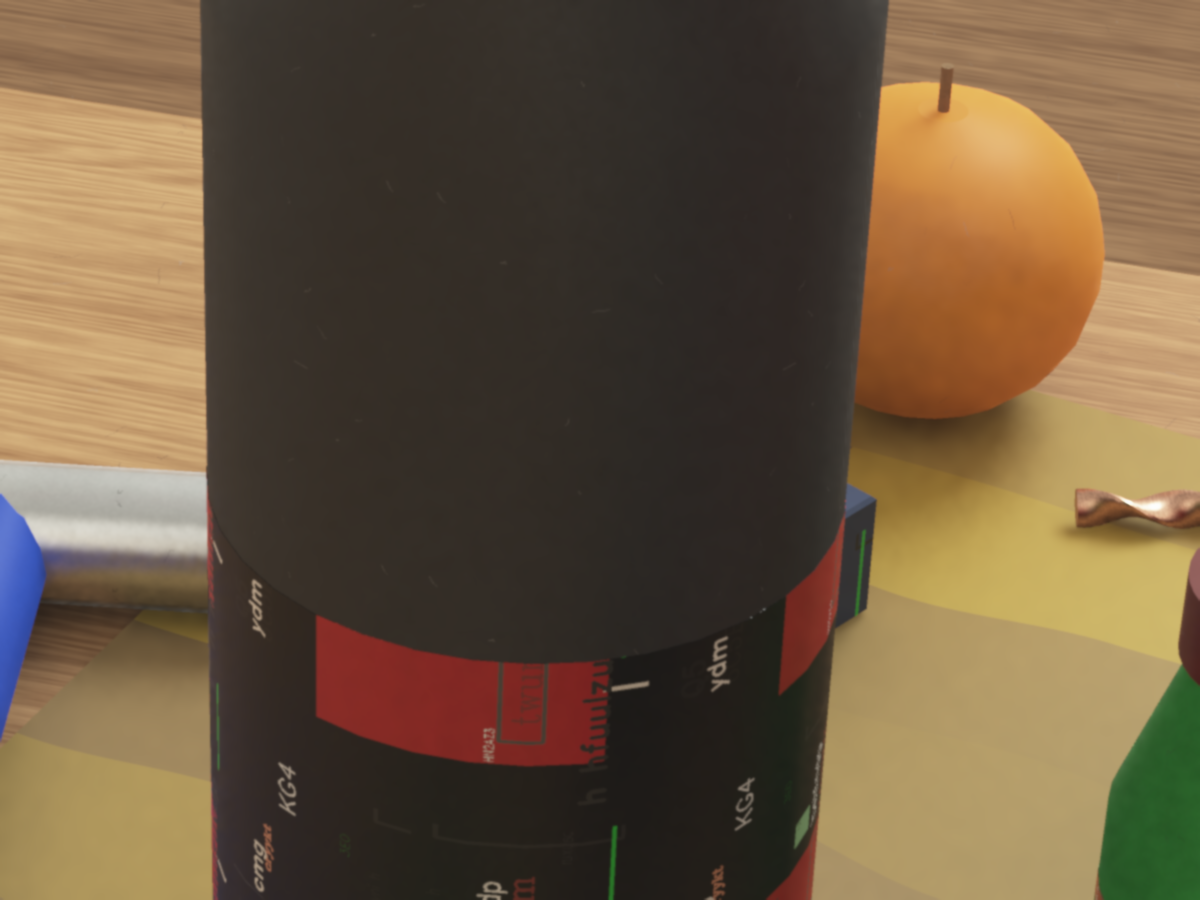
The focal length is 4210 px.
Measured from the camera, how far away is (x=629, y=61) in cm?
50.1

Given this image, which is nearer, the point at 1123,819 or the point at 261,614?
the point at 261,614

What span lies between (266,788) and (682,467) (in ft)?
0.274

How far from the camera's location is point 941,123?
0.850 m

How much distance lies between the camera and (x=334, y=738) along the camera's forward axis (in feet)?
1.834

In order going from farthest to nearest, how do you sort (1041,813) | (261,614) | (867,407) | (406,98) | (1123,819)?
(867,407) > (1041,813) > (1123,819) > (261,614) > (406,98)

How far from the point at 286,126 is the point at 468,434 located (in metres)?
0.045

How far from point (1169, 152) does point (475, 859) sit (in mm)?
2156

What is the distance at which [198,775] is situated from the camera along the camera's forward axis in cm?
77.0

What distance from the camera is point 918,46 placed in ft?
9.105

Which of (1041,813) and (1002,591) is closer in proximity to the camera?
(1041,813)

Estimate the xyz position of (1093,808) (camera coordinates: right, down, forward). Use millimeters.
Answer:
(91, 66, 773)

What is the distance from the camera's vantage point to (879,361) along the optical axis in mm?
849

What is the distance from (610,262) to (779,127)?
0.086 ft

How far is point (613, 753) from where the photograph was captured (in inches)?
21.78

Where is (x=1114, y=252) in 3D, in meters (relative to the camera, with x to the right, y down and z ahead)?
(0.313, -0.120, 2.563)

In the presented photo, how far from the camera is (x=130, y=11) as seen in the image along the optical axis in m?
2.772

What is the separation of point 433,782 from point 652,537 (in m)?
0.048

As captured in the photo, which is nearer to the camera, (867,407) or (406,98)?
(406,98)

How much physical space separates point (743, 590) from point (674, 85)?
0.078 metres

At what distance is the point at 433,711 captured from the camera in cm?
54.9

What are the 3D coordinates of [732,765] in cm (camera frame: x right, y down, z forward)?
(1.8, 4.2, 56.6)

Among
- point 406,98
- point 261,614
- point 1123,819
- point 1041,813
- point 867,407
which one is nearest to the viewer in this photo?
point 406,98
